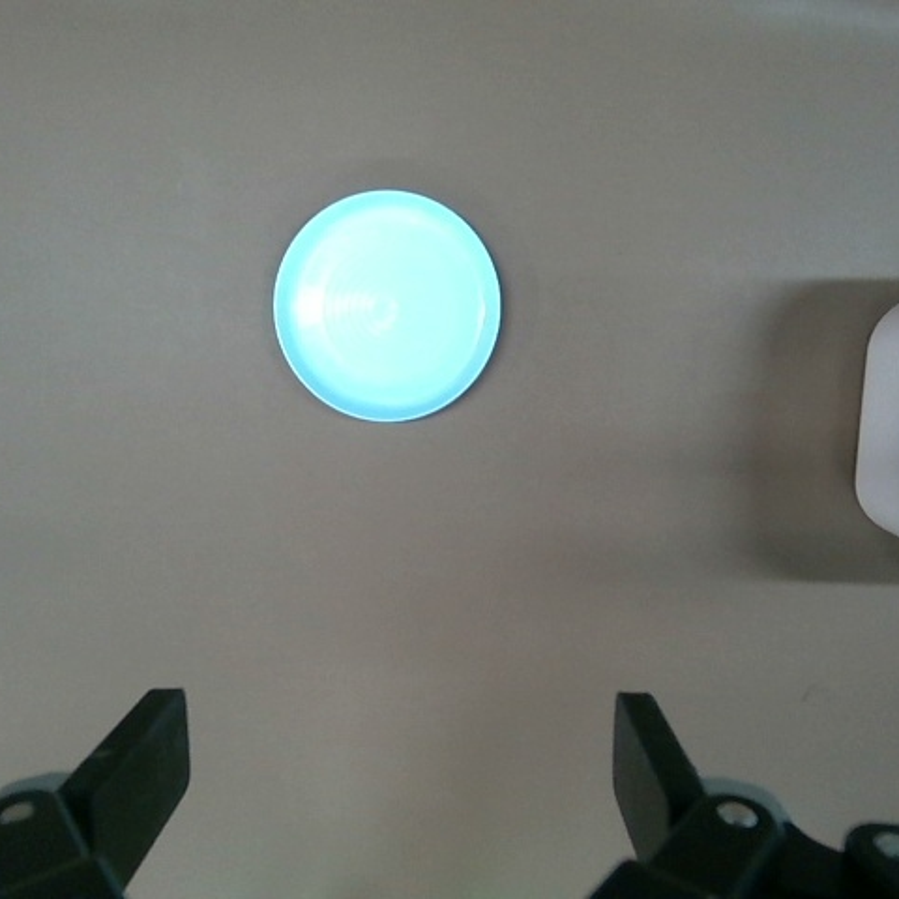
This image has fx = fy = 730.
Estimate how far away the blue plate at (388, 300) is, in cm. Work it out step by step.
Physical span: about 18.3 cm
Edges: (386, 191), (386, 420)
Span in the image = 420 - 191 = 229 px
Depth = focal length * physical span / span in the image = 730 * 18.3 / 229 = 58.3 cm
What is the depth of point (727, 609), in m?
0.64
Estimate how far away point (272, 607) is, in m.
0.64
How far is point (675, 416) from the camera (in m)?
0.61
